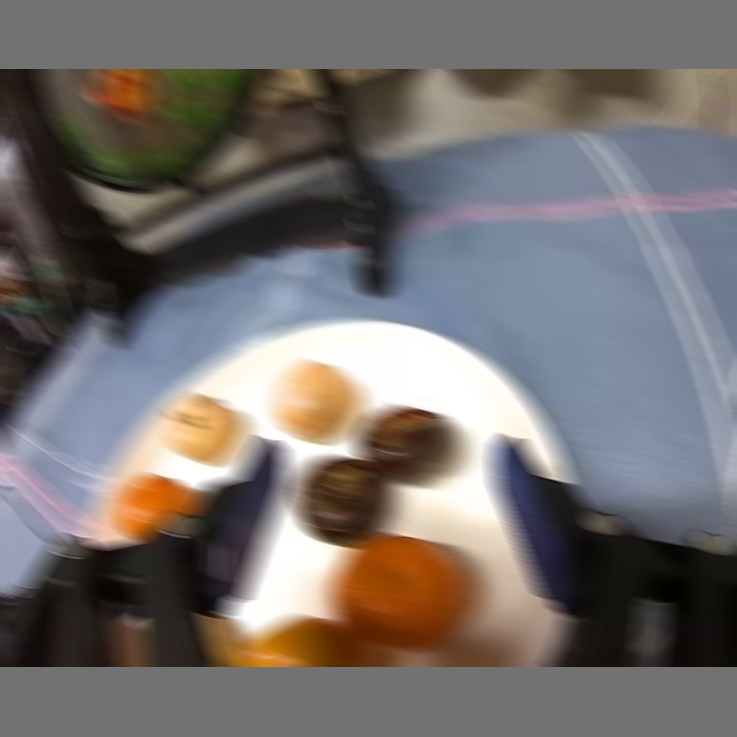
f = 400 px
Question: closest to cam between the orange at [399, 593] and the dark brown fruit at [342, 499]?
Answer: The orange is nearer.

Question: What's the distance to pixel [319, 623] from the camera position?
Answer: Close to 12.5 cm.

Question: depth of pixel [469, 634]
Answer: Estimated at 12.3 cm.

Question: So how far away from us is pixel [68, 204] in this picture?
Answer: Roughly 34.9 cm from the viewpoint.

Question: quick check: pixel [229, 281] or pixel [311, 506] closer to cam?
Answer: Pixel [311, 506] is closer.

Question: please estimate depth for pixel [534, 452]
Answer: I'd estimate 14.5 cm.

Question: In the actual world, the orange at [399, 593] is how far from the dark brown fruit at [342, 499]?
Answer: About 5.7 cm, straight-line.

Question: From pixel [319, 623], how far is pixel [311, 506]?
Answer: It comes to 5.5 cm.

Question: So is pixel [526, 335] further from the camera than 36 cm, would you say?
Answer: No.

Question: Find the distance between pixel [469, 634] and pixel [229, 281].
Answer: roughly 37.8 cm

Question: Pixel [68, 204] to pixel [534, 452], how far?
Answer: About 51.8 cm apart.

